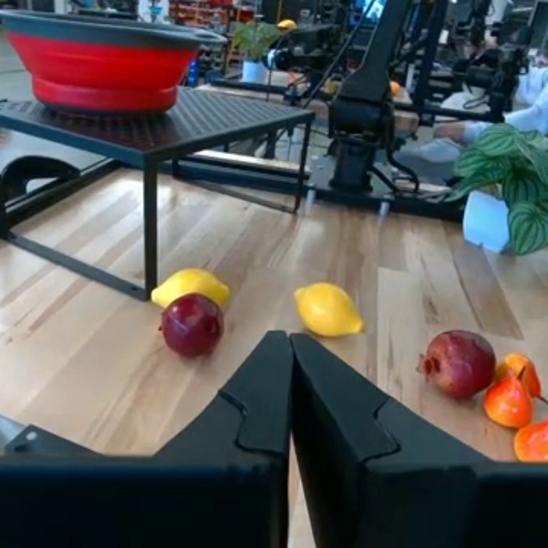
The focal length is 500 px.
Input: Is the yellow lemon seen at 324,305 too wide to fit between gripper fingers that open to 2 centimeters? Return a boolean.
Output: true
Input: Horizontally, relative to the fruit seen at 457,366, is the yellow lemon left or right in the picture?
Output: left
